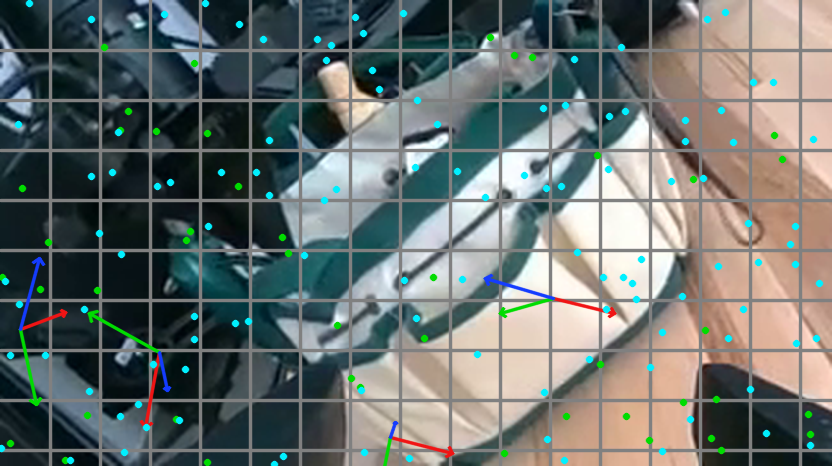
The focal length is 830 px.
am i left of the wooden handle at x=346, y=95 No.
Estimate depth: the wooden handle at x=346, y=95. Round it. 46 cm.
